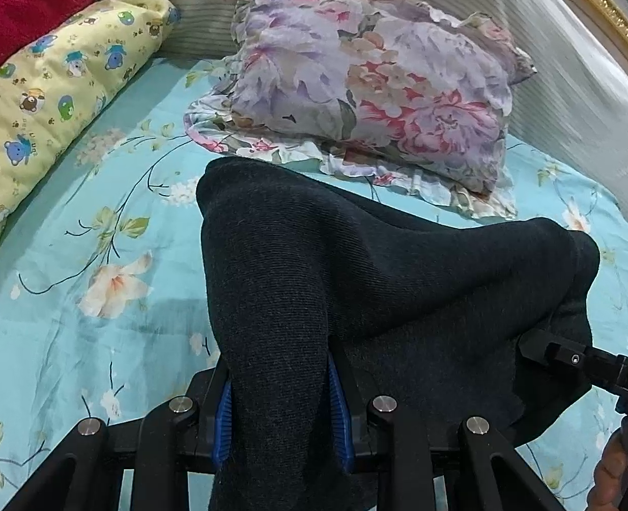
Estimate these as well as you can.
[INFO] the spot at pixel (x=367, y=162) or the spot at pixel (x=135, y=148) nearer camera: The spot at pixel (x=135, y=148).
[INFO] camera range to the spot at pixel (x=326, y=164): 370 mm.
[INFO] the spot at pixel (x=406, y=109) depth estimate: 335 mm.
